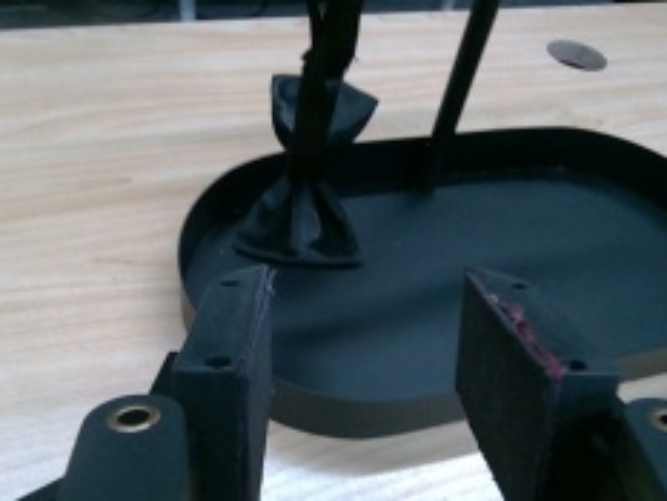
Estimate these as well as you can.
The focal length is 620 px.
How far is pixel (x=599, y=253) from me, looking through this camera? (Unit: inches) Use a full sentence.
In this image, the depth of pixel (x=599, y=253) is roughly 13.7 in.

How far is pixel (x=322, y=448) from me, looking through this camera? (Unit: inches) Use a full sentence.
In this image, the depth of pixel (x=322, y=448) is roughly 9.5 in.

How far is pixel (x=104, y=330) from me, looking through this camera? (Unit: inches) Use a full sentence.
In this image, the depth of pixel (x=104, y=330) is roughly 10.4 in.

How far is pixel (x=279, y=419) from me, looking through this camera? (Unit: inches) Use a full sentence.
In this image, the depth of pixel (x=279, y=419) is roughly 9.6 in.

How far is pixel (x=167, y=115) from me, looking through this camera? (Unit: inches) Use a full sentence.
In this image, the depth of pixel (x=167, y=115) is roughly 15.1 in.

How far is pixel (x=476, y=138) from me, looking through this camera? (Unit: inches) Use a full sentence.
In this image, the depth of pixel (x=476, y=138) is roughly 14.3 in.

